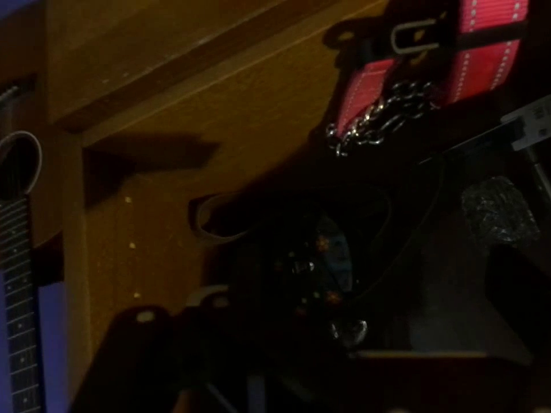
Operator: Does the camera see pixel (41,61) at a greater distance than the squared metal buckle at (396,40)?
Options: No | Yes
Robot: Yes
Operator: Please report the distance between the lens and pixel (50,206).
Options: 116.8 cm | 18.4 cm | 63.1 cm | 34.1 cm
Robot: 63.1 cm
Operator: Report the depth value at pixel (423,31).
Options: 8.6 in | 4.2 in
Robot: 8.6 in
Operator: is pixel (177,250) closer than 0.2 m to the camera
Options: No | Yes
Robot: No
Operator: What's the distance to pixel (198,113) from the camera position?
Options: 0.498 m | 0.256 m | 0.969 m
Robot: 0.256 m
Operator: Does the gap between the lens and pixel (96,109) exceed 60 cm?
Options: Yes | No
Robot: No
